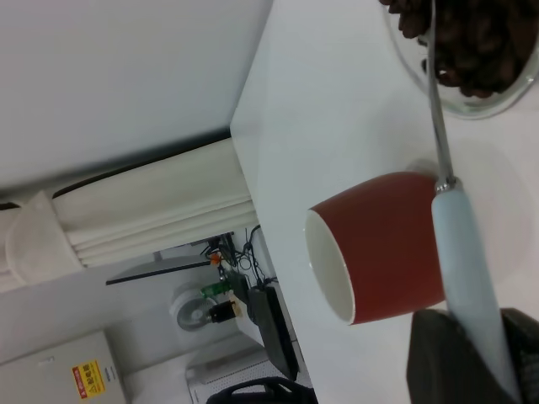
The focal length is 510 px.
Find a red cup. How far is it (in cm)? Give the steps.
Pixel: (373, 254)
Edge pixels: (365, 183), (391, 316)
Span in the image = √((391 - 365)² + (316 - 183)²) = 136 px
Physical span ≈ 8.7 cm
Distance = focal length × physical span / span in the image = 510 × 8.7 / 136 = 32.6 cm
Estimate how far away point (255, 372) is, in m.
2.939
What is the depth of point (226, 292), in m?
2.502
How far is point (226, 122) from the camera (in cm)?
92.2
